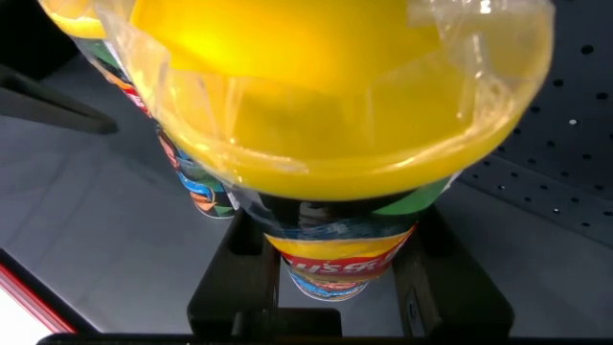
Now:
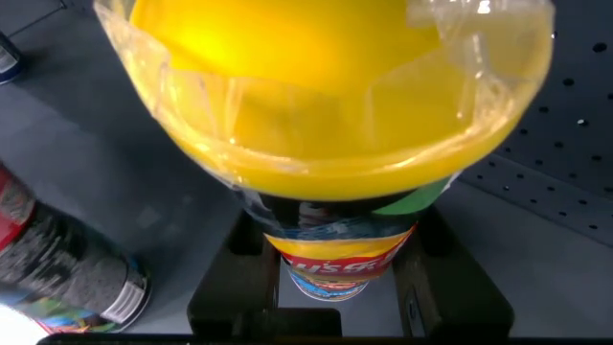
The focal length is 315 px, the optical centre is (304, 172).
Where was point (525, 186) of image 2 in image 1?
[519, 185]
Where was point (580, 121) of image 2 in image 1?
[573, 121]
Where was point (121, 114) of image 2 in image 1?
[118, 119]
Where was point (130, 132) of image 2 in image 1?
[128, 137]
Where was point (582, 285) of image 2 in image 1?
[577, 281]
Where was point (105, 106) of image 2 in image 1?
[103, 112]
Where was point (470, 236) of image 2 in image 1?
[467, 235]
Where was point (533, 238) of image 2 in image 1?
[529, 236]
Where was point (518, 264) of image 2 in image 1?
[514, 262]
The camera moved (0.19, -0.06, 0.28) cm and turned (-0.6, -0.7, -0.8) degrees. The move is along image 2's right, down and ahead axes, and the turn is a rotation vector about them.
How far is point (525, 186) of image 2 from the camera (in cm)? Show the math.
In image 1: (519, 185)
Lens distortion: small
With the camera's turn undone = (519, 185) rotated by (0.6, 0.7, 0.8) degrees = (524, 185)
Parallax in x = 524 - 525 = -1 px, too small to triangulate
Estimated depth ≈ 26.8 cm
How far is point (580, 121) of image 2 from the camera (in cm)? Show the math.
In image 1: (573, 121)
Lens distortion: small
With the camera's turn undone = (573, 121) rotated by (0.6, 0.7, 0.8) degrees = (581, 121)
Parallax in x = 581 - 580 = 1 px, too small to triangulate
Estimated depth ≈ 20.8 cm
